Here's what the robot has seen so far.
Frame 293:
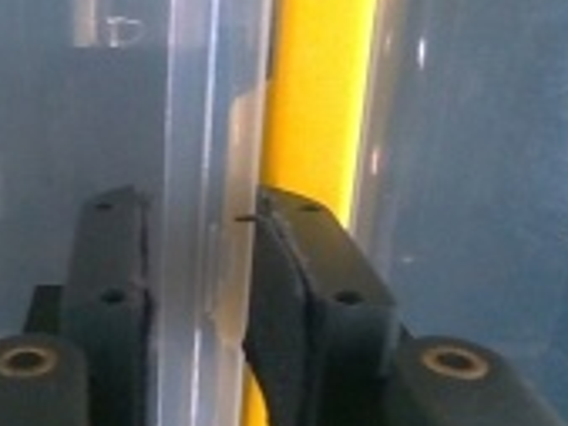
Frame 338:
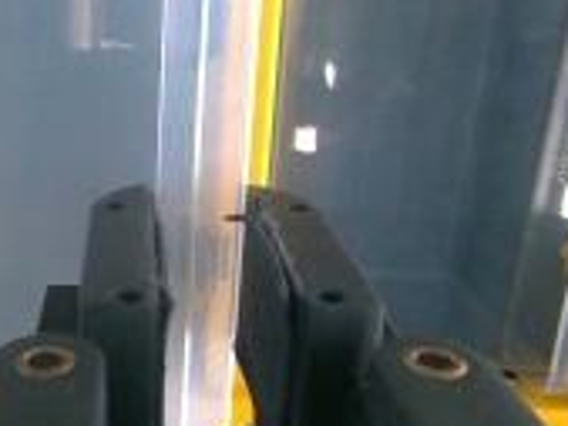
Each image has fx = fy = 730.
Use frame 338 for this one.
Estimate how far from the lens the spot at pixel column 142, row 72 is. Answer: I'd estimate 16.0 centimeters.
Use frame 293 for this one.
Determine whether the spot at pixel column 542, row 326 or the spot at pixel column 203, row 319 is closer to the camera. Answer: Closer: the spot at pixel column 203, row 319
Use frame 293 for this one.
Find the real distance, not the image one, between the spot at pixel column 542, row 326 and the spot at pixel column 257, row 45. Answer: Just about 12.8 centimeters.
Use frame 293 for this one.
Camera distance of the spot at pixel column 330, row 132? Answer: Roughly 8.9 centimeters.
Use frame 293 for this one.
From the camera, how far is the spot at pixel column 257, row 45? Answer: About 8.2 centimeters from the camera.
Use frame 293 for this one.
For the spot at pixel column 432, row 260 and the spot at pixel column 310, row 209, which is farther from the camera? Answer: The spot at pixel column 432, row 260 is more distant.
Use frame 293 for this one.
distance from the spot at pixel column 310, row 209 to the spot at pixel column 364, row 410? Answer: They're about 2.5 centimeters apart.
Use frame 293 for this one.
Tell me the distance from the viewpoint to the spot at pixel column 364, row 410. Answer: That's 7.5 centimeters.
